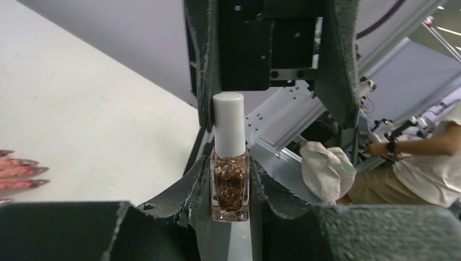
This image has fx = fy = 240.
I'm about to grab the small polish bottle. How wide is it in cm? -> It measures about 2.1 cm.
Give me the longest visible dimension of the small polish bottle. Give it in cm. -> Approximately 7.2 cm.
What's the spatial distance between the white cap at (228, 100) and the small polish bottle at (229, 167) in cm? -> The distance is about 3.5 cm.
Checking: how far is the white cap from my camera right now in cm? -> That's 11.6 cm.
